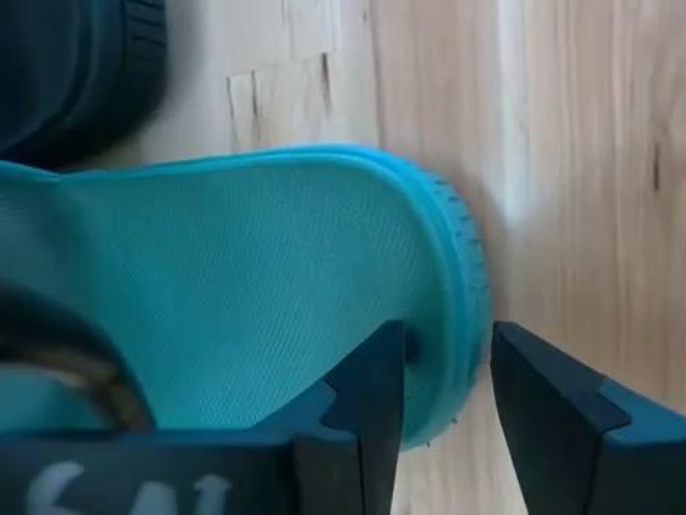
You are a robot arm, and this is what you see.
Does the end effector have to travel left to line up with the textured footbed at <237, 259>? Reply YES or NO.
YES
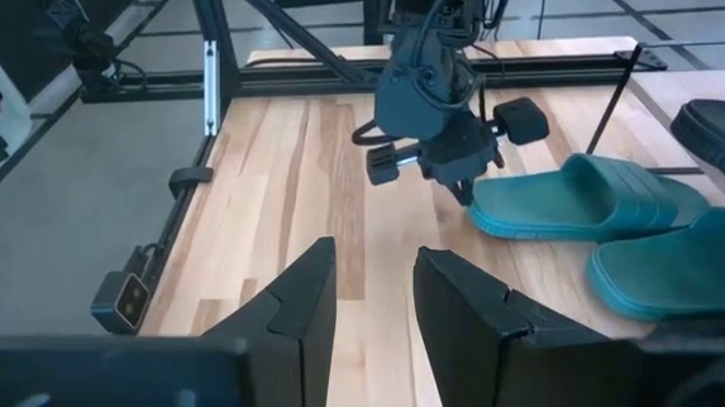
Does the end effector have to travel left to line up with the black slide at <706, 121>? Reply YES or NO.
NO
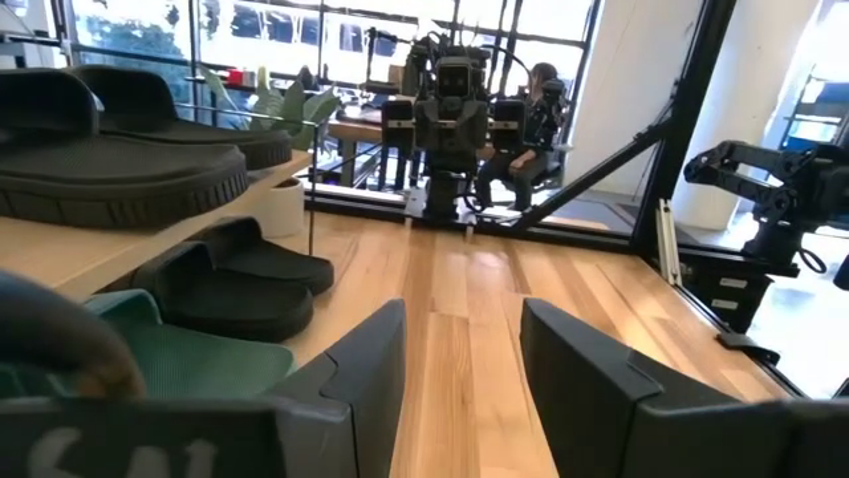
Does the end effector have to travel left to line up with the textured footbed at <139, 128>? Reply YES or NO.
YES
